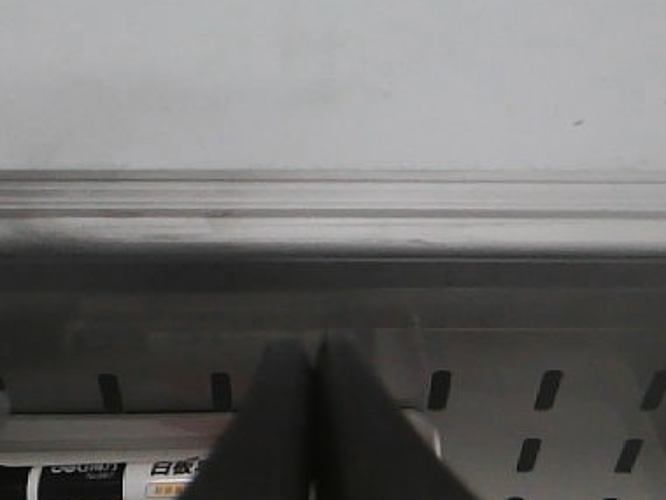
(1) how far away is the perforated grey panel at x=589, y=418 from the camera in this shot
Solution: 329 mm.
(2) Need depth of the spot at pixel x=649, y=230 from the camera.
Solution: 196 mm.
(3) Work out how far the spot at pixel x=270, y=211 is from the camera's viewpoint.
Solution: 195 mm.
